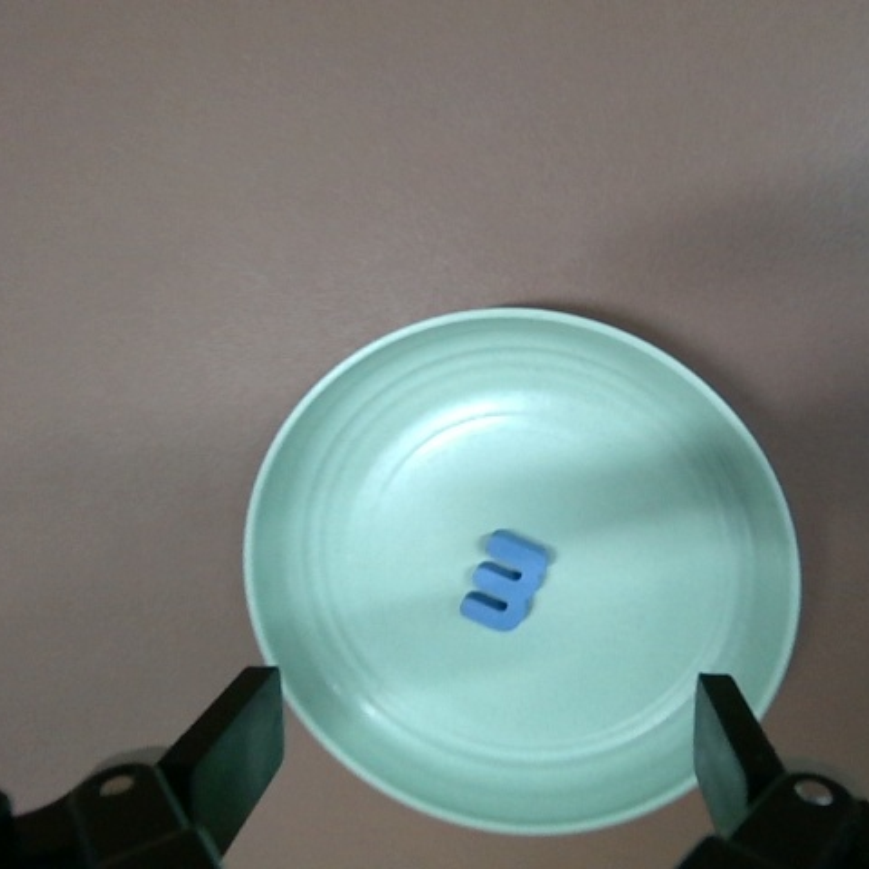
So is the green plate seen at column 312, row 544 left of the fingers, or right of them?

Left

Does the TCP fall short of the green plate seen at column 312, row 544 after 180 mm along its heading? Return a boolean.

False

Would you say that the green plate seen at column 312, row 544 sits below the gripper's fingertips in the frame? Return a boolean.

False

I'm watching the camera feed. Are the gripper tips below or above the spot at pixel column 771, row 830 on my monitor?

Above

